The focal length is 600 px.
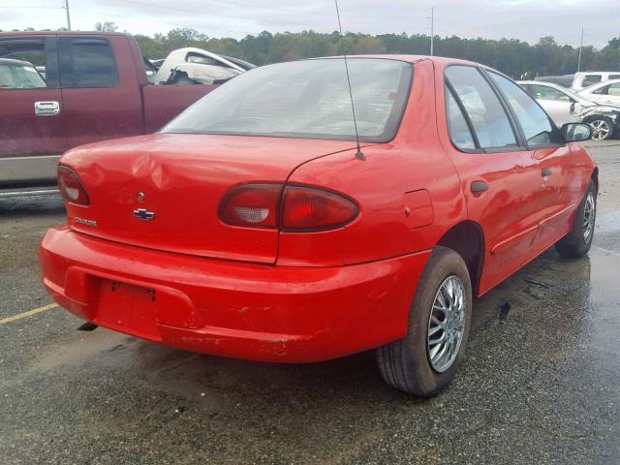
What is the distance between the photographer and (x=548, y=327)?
349 centimetres

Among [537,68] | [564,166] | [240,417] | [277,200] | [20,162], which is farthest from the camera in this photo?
[537,68]

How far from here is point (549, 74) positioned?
6919 cm

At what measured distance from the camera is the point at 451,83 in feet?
10.2

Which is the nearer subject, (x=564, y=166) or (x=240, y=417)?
(x=240, y=417)

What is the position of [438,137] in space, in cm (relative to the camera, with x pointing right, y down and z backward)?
(58, -43, -273)

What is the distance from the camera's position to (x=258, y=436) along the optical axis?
7.82 ft

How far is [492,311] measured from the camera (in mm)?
3736

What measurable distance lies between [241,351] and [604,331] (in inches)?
90.8

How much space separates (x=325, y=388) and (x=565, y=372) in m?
1.18

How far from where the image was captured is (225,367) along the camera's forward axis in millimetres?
2945

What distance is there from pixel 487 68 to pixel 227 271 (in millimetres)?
2384

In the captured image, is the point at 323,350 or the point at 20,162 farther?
the point at 20,162

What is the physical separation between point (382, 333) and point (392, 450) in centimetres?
45

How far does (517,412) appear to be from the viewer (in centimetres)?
256

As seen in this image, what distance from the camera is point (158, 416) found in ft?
8.29

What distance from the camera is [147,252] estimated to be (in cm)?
238

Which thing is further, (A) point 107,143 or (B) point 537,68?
(B) point 537,68

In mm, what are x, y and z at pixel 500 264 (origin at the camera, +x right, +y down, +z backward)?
(1027, 175, -3244)

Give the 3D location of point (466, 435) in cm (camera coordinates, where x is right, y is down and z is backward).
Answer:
(62, 81, -239)

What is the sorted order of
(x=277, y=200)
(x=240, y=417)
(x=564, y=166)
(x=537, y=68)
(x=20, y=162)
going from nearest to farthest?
(x=277, y=200)
(x=240, y=417)
(x=564, y=166)
(x=20, y=162)
(x=537, y=68)

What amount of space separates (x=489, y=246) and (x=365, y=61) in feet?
3.84

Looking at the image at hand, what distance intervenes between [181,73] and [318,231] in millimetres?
5753
